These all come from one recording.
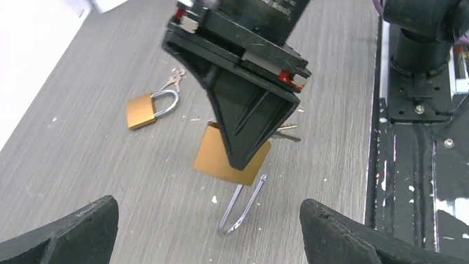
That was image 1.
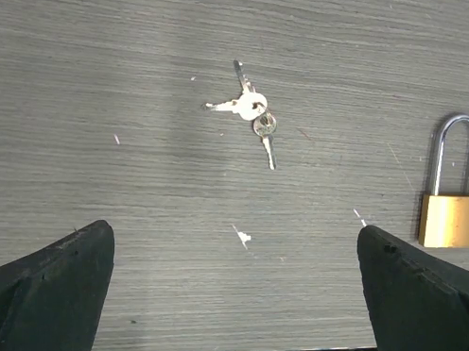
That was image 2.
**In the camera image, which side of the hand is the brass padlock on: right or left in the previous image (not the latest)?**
left

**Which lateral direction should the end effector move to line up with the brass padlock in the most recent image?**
right

